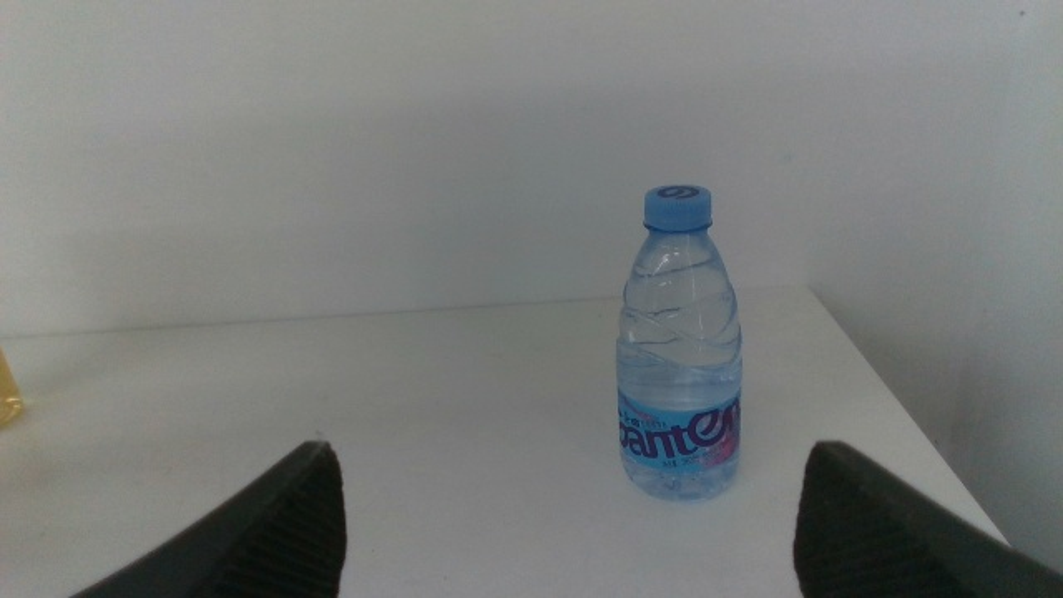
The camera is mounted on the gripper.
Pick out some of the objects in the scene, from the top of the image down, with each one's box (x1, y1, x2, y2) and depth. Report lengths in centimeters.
clear plastic water bottle: [616, 186, 742, 500], 36.9 cm
yellow object: [0, 350, 23, 425], 54.0 cm

